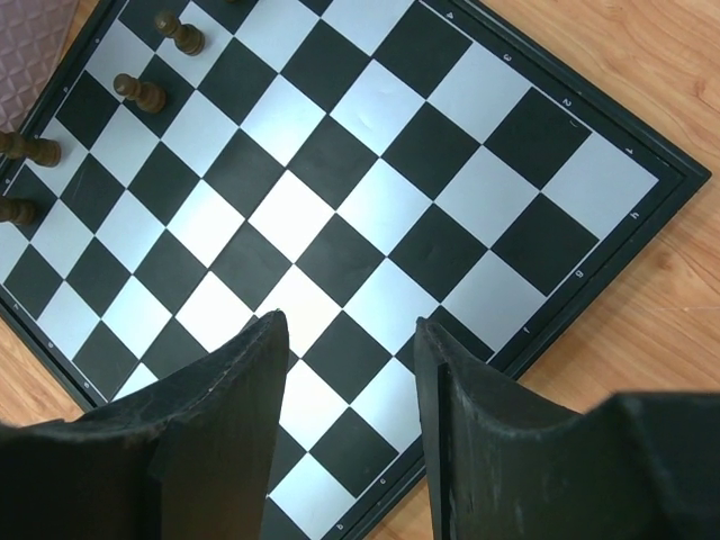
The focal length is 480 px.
**Question:** How far are you from the board @ (381, 173)? Measure from the fingertips. Give it in metres. Reply in plain English.
**Answer:** 0.115 m from the fingertips.

